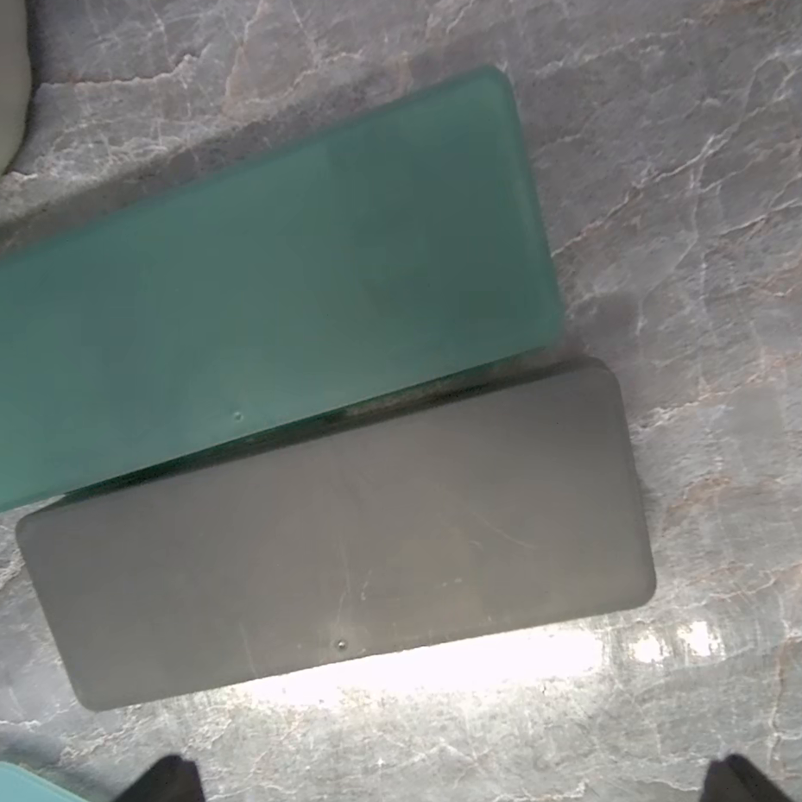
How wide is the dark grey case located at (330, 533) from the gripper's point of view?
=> ~66 millimetres
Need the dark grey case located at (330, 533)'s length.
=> ~188 millimetres
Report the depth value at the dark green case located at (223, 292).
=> ~160 millimetres
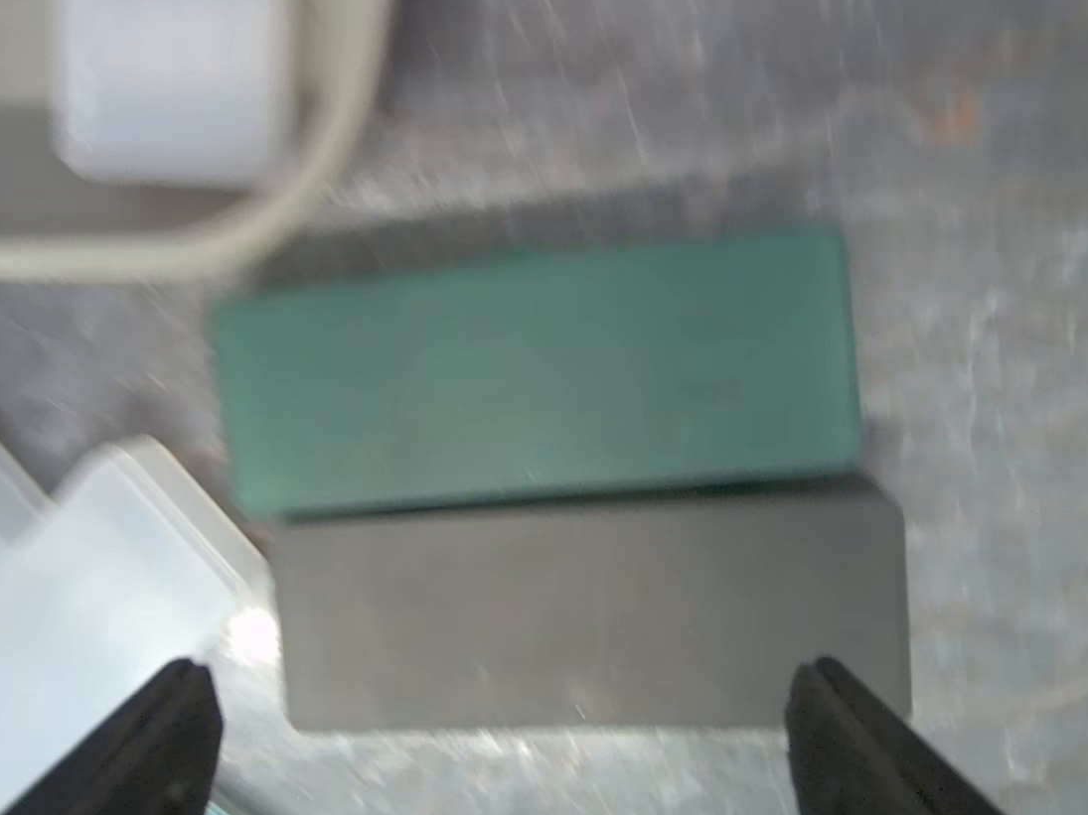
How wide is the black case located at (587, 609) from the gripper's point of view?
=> ~65 millimetres
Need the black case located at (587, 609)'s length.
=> ~187 millimetres
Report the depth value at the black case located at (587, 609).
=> ~200 millimetres
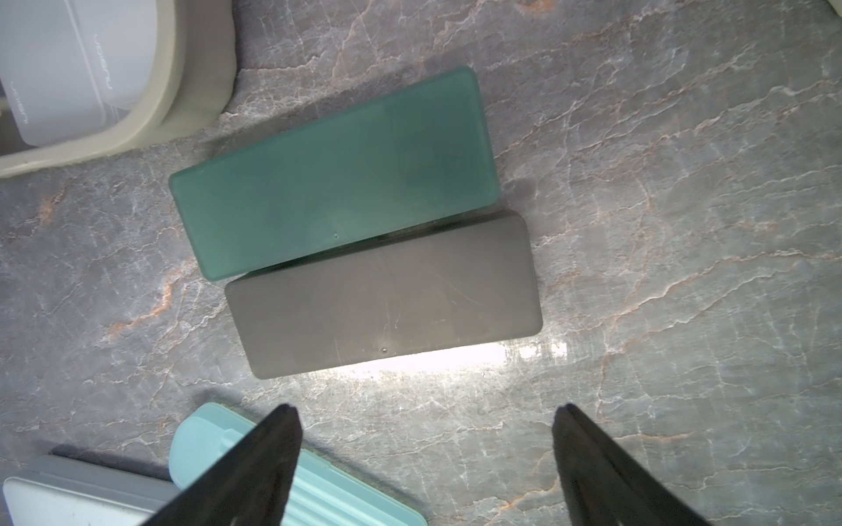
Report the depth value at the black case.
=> ~175 millimetres
